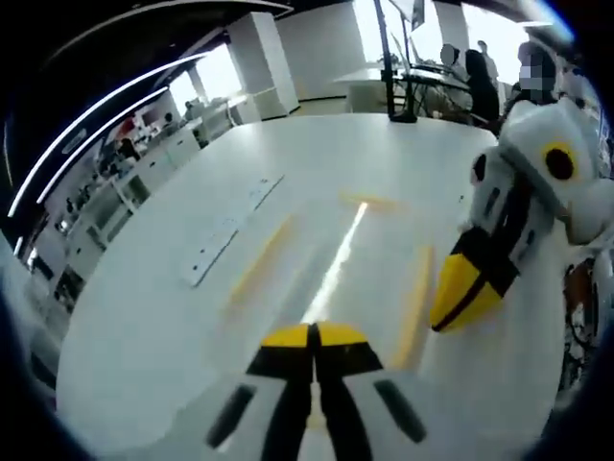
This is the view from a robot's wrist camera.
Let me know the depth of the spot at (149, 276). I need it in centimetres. 31.4 cm
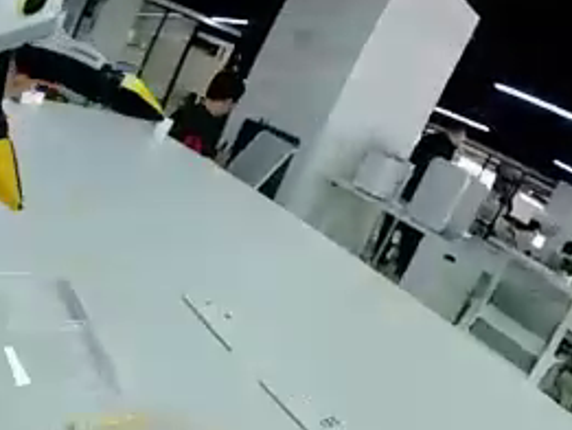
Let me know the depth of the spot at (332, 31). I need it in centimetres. 333.6 cm
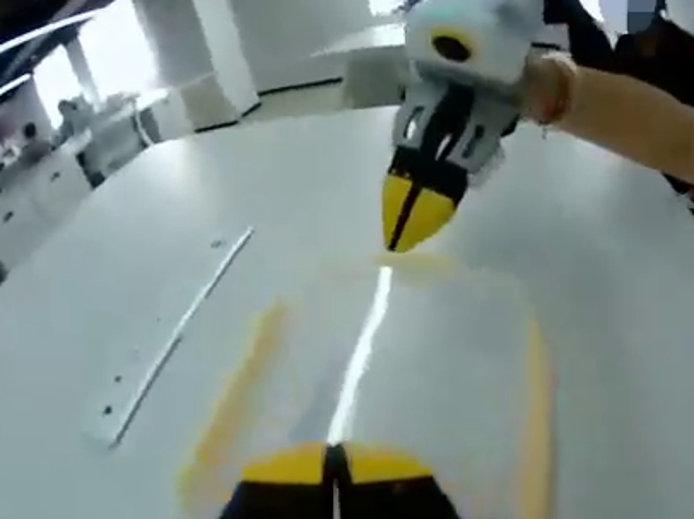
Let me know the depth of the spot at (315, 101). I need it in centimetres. 403.7 cm
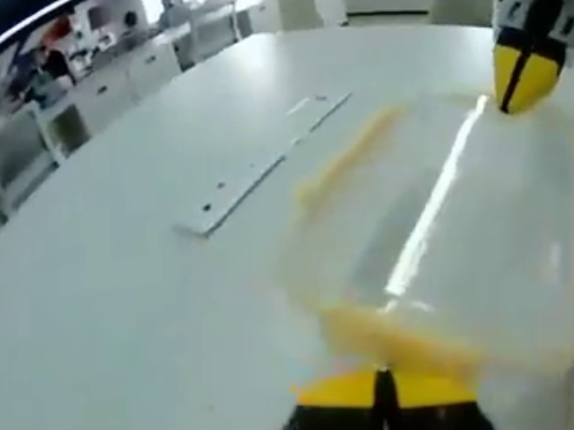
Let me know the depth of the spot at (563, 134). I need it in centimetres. 26.3 cm
